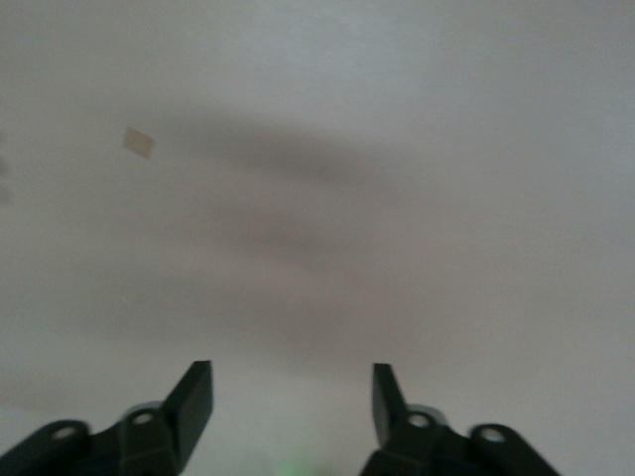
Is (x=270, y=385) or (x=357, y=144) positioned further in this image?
(x=270, y=385)

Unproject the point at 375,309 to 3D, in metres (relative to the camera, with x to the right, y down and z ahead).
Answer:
(0.070, 0.089, 0.486)

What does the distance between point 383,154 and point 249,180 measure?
0.484ft

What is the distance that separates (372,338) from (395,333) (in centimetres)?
3.0

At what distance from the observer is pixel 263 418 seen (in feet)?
1.806

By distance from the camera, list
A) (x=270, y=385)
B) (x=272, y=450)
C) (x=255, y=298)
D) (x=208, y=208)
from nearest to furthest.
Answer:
(x=208, y=208)
(x=255, y=298)
(x=270, y=385)
(x=272, y=450)

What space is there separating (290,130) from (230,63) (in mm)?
85

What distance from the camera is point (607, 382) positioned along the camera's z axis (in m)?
0.543

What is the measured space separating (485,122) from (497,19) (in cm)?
9.6

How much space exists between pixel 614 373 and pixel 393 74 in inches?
20.35

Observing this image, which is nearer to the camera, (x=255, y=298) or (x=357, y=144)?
(x=357, y=144)

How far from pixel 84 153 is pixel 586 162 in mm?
545

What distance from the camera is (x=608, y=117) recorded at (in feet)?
1.323

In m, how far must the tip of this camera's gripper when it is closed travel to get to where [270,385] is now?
0.394

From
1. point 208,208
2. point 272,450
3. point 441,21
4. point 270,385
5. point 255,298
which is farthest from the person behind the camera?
point 272,450

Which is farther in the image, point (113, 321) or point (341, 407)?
point (341, 407)

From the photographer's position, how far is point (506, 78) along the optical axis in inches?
15.21

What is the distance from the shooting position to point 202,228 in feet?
1.437

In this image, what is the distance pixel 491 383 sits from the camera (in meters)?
0.537

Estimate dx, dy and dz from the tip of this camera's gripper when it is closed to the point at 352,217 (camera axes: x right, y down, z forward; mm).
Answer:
(48, -85, 274)

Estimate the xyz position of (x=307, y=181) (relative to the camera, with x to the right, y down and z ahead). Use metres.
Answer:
(-0.014, -0.063, 0.421)

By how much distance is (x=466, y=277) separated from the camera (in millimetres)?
471

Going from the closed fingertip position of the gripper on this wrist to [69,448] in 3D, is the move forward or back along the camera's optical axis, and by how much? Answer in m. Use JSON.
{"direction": "back", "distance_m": 0.064}

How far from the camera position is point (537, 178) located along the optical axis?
427 millimetres

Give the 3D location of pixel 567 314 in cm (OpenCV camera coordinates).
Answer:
(32.3, 9.9, 49.8)

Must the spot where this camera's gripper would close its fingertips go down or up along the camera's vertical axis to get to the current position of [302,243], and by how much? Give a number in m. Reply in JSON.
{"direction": "up", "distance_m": 0.055}

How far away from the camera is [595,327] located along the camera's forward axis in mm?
507
